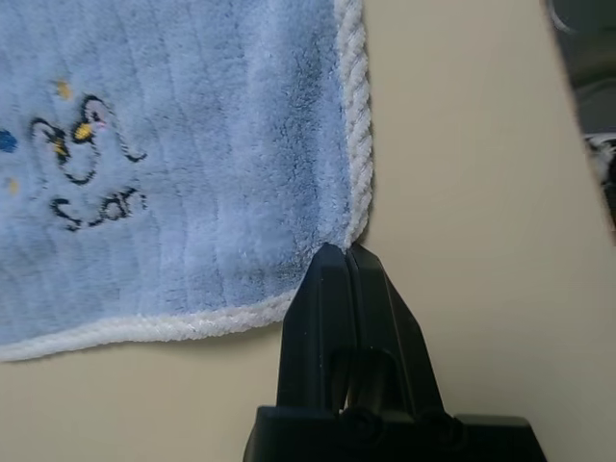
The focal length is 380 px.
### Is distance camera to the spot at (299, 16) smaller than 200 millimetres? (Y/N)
Y

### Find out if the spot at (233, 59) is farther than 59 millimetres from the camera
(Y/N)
Y

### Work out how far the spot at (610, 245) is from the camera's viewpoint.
about 118 millimetres

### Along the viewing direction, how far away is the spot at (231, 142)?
about 117 millimetres

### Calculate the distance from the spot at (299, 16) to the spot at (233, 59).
about 24 millimetres

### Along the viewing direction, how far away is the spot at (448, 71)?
about 116 millimetres

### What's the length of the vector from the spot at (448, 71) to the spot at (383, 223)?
about 51 millimetres

